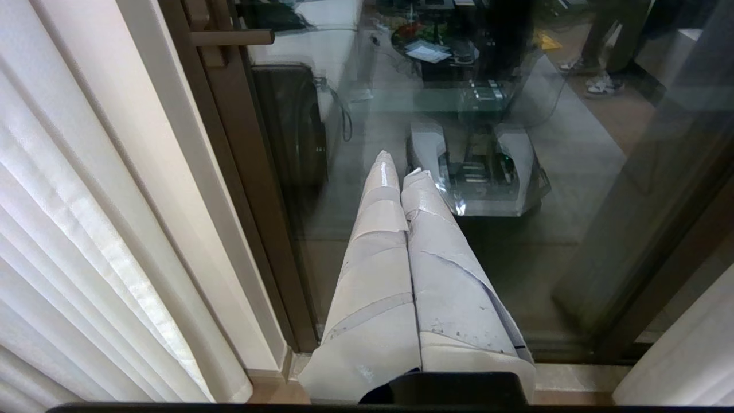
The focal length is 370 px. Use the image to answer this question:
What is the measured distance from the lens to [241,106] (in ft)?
1.97

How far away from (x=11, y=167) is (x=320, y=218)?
1.665 ft

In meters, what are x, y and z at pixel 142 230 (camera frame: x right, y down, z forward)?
(-0.377, 0.021, 0.606)

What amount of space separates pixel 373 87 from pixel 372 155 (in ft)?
0.45

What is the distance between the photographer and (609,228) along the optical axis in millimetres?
807

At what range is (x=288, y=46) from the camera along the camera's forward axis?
0.56 metres

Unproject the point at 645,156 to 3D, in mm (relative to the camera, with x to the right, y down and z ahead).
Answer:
(499, -113, 671)

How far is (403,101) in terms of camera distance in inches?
24.35

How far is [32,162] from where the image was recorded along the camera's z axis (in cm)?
44.5

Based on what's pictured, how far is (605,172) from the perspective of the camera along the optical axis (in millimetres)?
701

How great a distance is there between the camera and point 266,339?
1.02 metres

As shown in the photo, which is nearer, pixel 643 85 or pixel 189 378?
pixel 643 85

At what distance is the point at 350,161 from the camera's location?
0.71m

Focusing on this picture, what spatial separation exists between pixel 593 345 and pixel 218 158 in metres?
1.18

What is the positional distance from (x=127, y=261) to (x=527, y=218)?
0.76m

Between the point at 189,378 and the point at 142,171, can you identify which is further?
the point at 189,378
